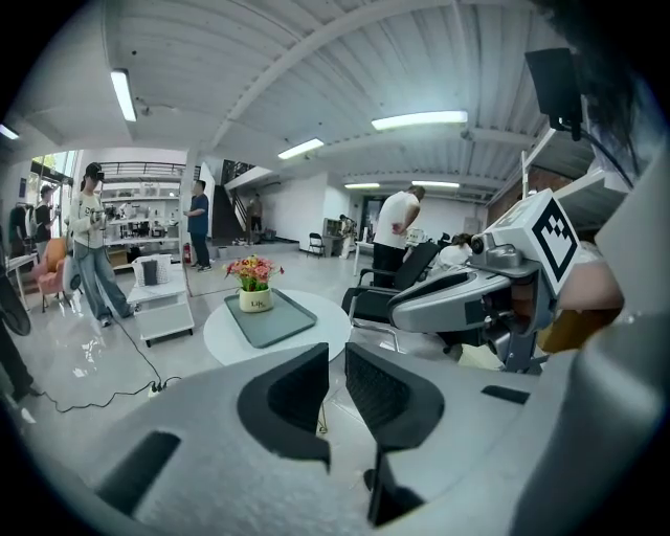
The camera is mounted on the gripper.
Find the distance between the point at (362, 199) and the camera. No need to be exact.
Answer:
The camera is 18 feet from the point at (362, 199).
Which sits further from the lens, the flower located at (253, 282) or the point at (455, 168)?
Answer:
It would be the point at (455, 168).
What's the distance to the point at (267, 235) from the camera position? No need to be exact.
Answer:
The camera is 18 feet from the point at (267, 235).
What's the distance from my viewpoint to the point at (477, 229)? No need to be exact.
Answer:
It's roughly 14 feet from the lens.
